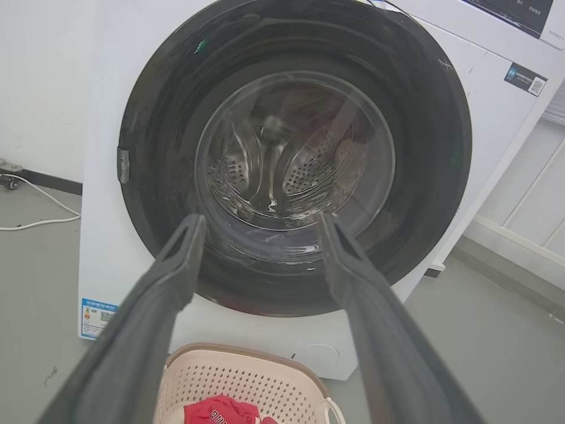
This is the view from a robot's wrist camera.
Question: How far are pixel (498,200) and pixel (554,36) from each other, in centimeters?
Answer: About 149.9 centimeters apart.

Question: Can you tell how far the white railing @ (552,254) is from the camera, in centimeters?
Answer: 151.5 centimeters.

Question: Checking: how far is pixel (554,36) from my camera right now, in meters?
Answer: Its depth is about 0.382 meters.

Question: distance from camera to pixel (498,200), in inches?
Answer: Depth: 64.1 inches.

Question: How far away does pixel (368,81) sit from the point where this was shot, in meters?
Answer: Estimated at 0.368 meters.

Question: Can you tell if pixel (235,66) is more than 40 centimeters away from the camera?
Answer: No.

